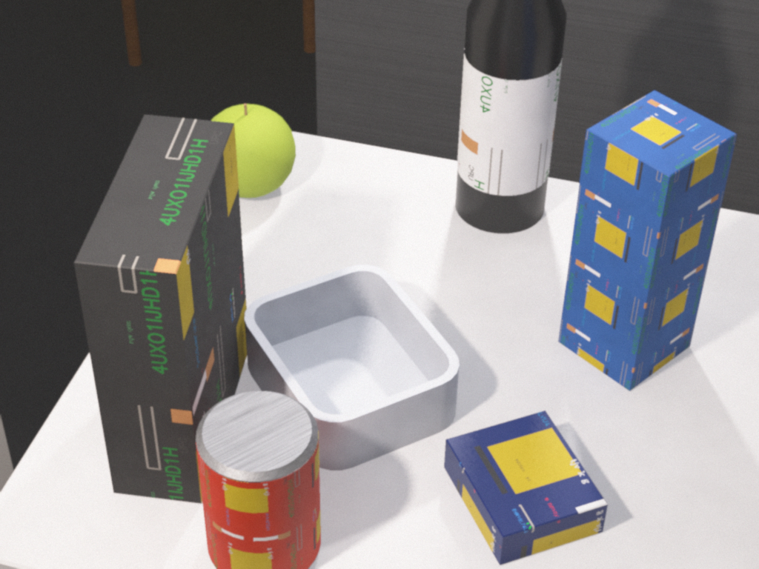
the tray seen at (x=354, y=362) vs the can seen at (x=260, y=482) nearer:
the can
true distance the box seen at (x=643, y=235) to the can seen at (x=260, y=482):
312 millimetres
the spot at pixel (x=86, y=377) camera distance:
1034 millimetres
the box seen at (x=643, y=235) z-depth:
944 millimetres
depth reading for the spot at pixel (x=553, y=151):
1530 millimetres
estimated depth of the spot at pixel (x=90, y=370):
1040 millimetres
distance from camera to the spot at pixel (x=2, y=473):
1725 millimetres
